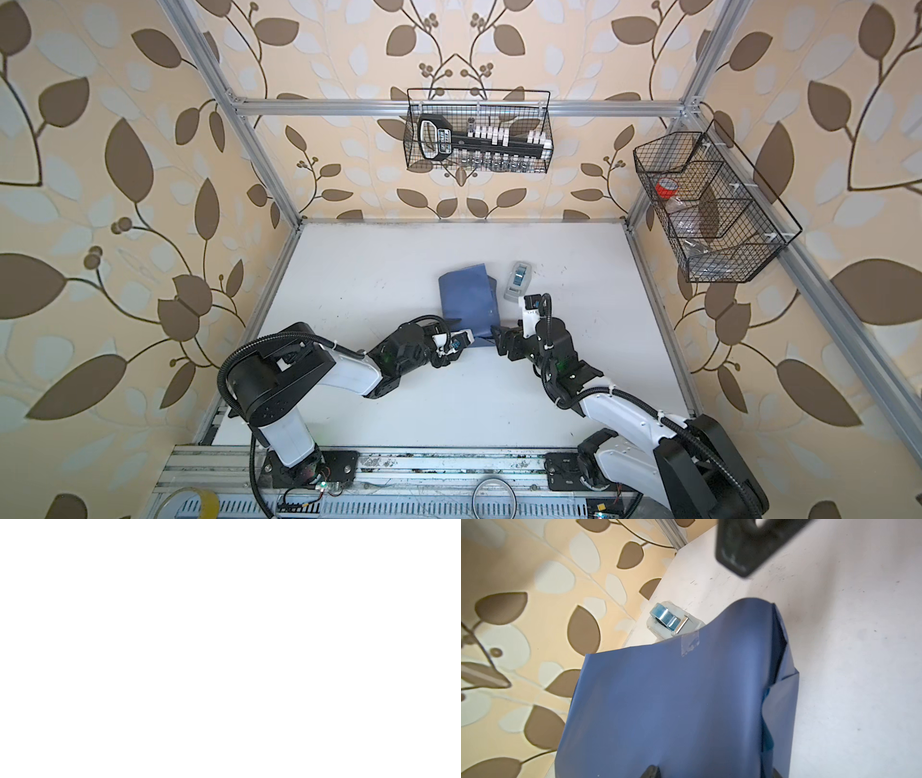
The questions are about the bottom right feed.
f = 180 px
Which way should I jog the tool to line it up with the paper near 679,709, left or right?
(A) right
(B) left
B
